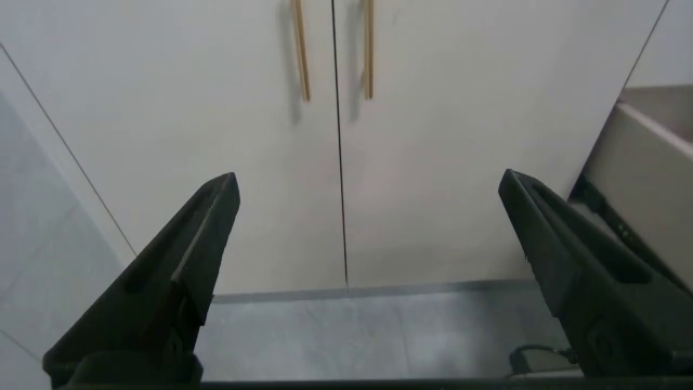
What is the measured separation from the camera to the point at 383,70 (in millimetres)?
460

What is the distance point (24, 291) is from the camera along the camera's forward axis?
47.5 cm

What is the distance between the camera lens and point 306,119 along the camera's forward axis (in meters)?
0.50

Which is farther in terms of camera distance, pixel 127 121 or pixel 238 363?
pixel 238 363

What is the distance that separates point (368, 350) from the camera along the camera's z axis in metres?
0.81

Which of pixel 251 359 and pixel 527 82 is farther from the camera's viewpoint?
pixel 251 359

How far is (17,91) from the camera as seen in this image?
0.45 m

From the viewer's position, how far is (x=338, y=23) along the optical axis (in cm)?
41.7

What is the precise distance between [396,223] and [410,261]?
0.420 feet

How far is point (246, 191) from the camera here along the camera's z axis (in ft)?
1.91

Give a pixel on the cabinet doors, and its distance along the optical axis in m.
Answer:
(434,163), 0.567 m

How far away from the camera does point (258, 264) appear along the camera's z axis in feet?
2.36

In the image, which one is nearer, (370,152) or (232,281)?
(370,152)

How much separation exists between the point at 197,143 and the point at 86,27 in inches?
7.20

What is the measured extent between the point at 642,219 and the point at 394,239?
388mm

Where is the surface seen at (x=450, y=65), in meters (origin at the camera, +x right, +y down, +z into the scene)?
(0.140, -0.176, 0.459)

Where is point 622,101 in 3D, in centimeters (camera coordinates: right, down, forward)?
(42.4, -14.9, 52.7)

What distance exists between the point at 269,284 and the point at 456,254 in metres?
0.41
